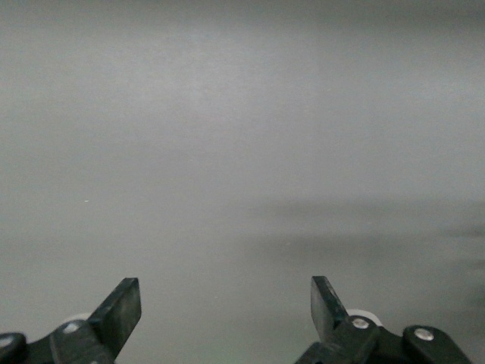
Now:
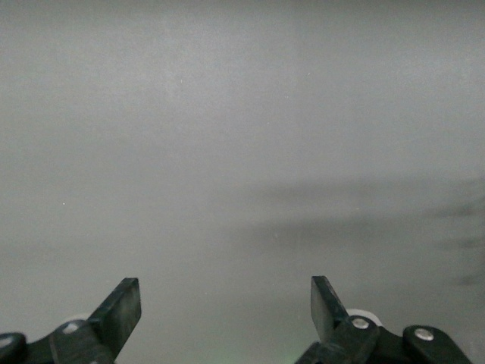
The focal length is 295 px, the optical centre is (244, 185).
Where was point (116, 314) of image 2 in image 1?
on the gripper
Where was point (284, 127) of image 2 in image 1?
[302, 139]
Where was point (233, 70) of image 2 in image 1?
[255, 83]
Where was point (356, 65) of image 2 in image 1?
[375, 84]
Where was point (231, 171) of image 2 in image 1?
[248, 178]
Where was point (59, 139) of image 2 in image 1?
[87, 139]
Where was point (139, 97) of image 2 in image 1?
[166, 104]
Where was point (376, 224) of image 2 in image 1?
[387, 239]
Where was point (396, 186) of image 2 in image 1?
[409, 203]
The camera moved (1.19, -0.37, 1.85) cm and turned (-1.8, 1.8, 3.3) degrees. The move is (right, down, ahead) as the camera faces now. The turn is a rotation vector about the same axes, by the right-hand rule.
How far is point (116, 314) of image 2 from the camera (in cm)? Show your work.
Match in image 1: it moves with the camera, so can't triangulate
Estimated depth ~ 12.3 cm
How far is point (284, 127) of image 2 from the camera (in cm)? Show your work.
Match in image 1: (302, 139)
Lens distortion: small
With the camera's turn undone = (302, 139) rotated by (1.8, -1.8, -3.3) degrees = (290, 127)
Shift in x = 290 - 284 = 6 px, too small to triangulate
Estimated depth ~ 50.9 cm
